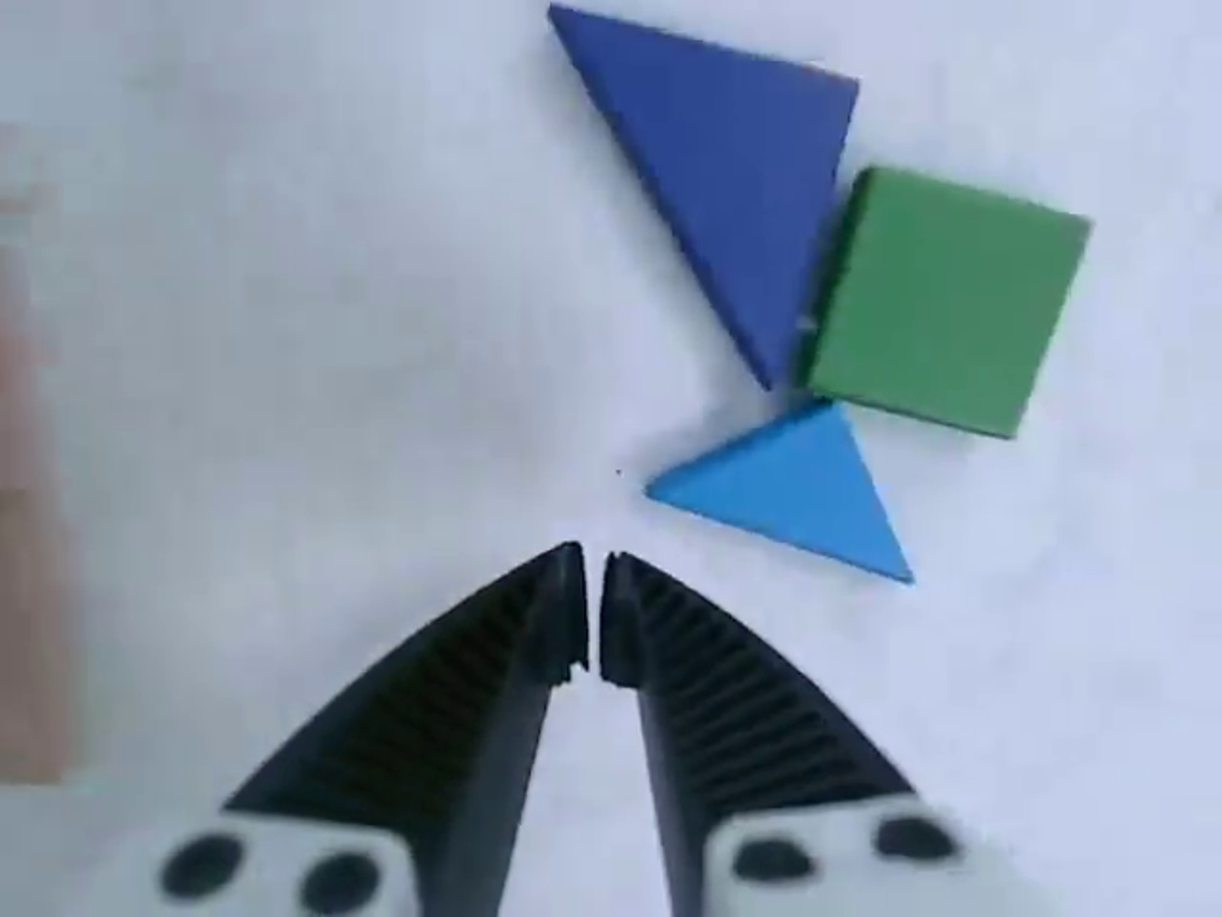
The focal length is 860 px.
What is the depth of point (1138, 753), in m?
0.161
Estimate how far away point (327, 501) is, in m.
0.151
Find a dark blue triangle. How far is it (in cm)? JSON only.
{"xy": [736, 155], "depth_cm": 13.2}
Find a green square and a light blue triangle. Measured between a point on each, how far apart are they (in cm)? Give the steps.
Green square: pixel (946, 295), depth ≈ 13.5 cm
Light blue triangle: pixel (793, 493), depth ≈ 14.3 cm
Difference in the image plane ≈ 3.8 cm
Depth difference = 14.3 - 13.5 = 0.8 cm
Distance = √(difference in the image plane² + depth difference²) = √(3.8² + 0.8²) = 3.9 cm
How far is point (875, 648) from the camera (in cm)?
15.7
